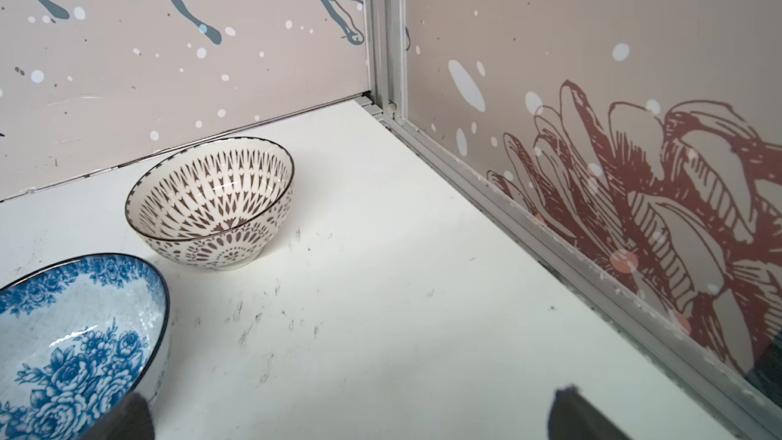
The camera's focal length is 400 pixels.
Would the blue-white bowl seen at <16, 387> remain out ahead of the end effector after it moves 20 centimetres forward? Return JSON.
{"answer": false}
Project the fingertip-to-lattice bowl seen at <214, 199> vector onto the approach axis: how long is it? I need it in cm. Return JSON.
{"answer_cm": 22.1}
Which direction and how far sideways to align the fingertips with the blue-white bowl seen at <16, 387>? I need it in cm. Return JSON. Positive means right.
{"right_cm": -17.6}
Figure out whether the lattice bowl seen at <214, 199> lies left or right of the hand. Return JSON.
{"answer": "left"}
